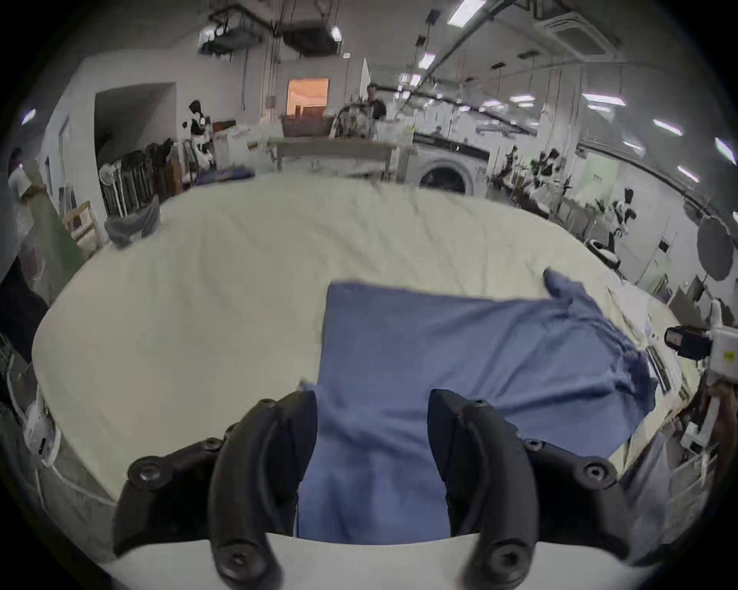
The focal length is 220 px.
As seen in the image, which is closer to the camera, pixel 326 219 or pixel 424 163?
pixel 326 219

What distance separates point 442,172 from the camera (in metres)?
1.321

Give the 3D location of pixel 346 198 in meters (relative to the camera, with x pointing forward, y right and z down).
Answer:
(0.616, -0.067, -0.294)

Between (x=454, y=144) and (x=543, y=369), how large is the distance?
1477 millimetres

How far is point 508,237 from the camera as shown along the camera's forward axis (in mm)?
573

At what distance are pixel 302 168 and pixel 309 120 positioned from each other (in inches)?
15.19

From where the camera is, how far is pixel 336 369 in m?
0.221

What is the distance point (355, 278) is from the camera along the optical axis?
1.088 ft

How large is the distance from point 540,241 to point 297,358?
83.7cm

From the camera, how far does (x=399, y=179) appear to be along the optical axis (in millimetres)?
1391

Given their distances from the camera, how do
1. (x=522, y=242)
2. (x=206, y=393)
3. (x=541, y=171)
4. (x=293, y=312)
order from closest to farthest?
1. (x=206, y=393)
2. (x=293, y=312)
3. (x=522, y=242)
4. (x=541, y=171)

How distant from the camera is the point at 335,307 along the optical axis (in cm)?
28.3

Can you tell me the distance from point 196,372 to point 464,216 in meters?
0.757

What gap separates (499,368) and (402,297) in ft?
0.544

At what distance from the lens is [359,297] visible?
0.301 m

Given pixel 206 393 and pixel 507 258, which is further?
pixel 507 258

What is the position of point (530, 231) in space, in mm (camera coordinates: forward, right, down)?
(674, 622, -247)

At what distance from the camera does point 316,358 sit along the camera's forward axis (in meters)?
0.228

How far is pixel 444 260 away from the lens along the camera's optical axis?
0.409 metres

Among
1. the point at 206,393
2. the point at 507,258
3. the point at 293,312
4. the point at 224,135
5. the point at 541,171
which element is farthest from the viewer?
the point at 541,171

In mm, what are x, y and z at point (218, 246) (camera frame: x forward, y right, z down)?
(353, -290, -96)

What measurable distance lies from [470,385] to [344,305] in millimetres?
187

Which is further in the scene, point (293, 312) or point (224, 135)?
point (224, 135)
